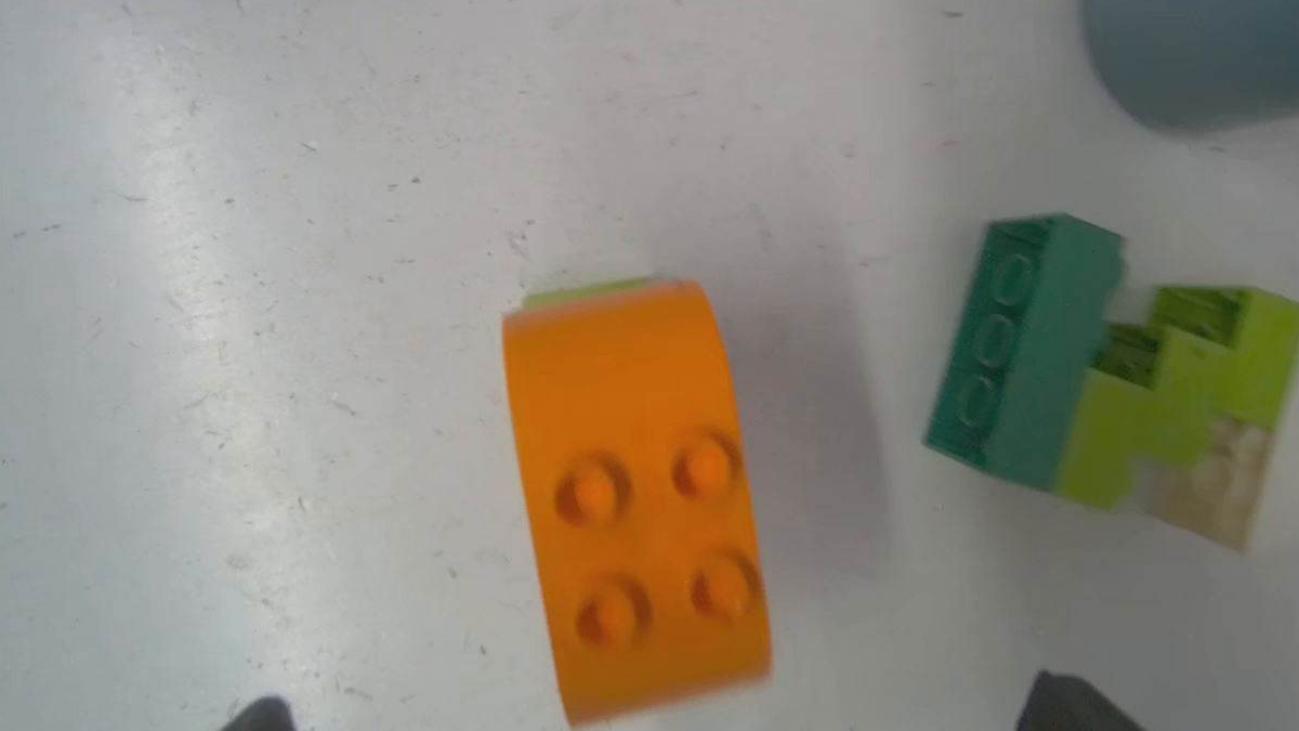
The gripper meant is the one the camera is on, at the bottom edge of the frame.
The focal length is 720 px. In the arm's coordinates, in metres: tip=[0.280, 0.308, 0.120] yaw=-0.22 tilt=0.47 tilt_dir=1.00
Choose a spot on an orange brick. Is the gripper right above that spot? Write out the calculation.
Orange brick: at (639, 497)
Spot straight below the gripper: (634, 687)
Error right in the picture ≈ 0.000 m
Error up in the picture ≈ 0.026 m
Picture right, in the arm's axes = (cos(yaw), sin(yaw)) = (cos(-0.22), sin(-0.22)) = (0.976, -0.218)
Picture up, in the arm's axes = (-sin(yaw), cos(yaw)) = (0.218, 0.976)
Move = error right × picture right + error up × picture up = 0.000 × (0.976, -0.218) + 0.026 × (0.218, 0.976) = (0.006, 0.025) m
Goal = tip + move = (0.280, 0.308) + (0.006, 0.025) = (0.286, 0.333) m
Distance to move = √(0.006² + 0.025²) = 0.026 m
Lined up (within 0.02 m)? 0.026 ≥ 0.02, so no
